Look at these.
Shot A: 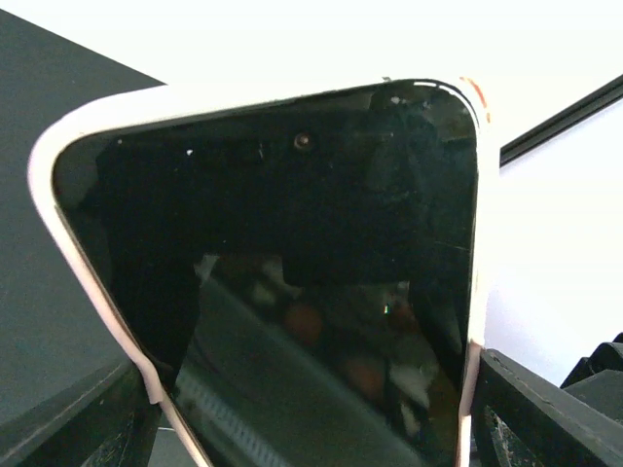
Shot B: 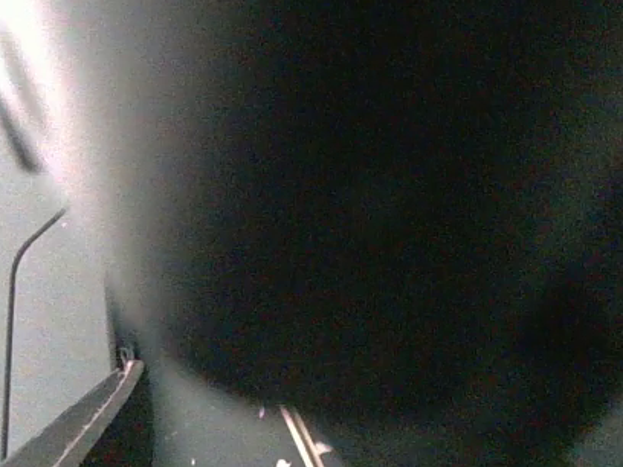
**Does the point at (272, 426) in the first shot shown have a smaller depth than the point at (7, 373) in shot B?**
yes

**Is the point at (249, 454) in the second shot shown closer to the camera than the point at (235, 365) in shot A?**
no

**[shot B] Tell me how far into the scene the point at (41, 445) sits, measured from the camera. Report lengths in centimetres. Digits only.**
6.8

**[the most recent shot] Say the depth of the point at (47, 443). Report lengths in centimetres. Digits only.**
6.8

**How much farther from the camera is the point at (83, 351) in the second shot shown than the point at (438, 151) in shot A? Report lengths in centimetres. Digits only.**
16.8

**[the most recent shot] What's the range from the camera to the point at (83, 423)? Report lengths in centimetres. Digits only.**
7.3

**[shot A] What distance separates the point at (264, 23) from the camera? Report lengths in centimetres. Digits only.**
47.5

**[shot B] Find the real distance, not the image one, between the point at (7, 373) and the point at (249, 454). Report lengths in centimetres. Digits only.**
14.6

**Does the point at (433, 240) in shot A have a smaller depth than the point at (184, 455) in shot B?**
yes

